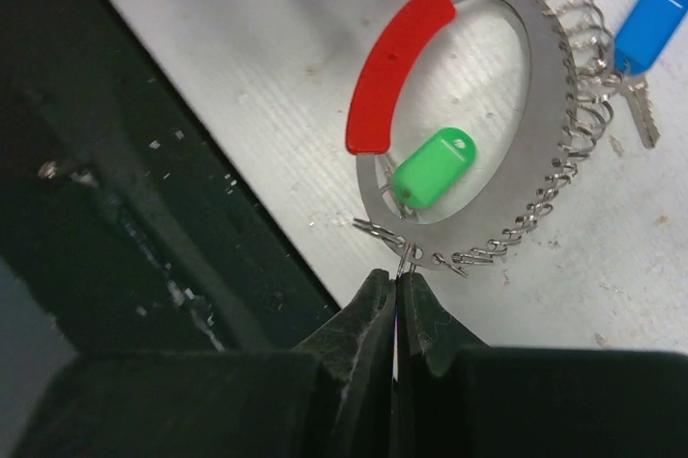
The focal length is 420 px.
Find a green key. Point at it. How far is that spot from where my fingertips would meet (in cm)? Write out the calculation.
Where the fingertips would meet: at (395, 277), depth ≈ 14.9 cm
Green key: at (428, 173), depth ≈ 19.0 cm
Ahead = object depth - fingertip depth = 19.0 - 14.9 = 4.1 cm
Right of the fingertips ≈ 1.4 cm
Down from the fingertips ≈ -4.2 cm
Total distance = sqrt(ahead^2 + right^2 + down^2) = sqrt(4.1^2 + 1.4^2 + (-4.2)^2) = 6.0 cm
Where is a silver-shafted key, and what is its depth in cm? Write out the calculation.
Location: (636, 86)
Edge pixels: (631, 76), (649, 148)
Size in the image = sqrt((649 - 631)^2 + (148 - 76)^2) = 74 px
Actual size ≈ 3.4 cm
Depth = focal length * actual size / size in the image = 420 * 3.4 / 74 = 19.3 cm
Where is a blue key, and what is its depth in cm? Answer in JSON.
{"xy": [652, 30], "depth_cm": 18.6}
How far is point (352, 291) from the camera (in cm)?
21.7
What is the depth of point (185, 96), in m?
0.210
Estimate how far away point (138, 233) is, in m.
0.220
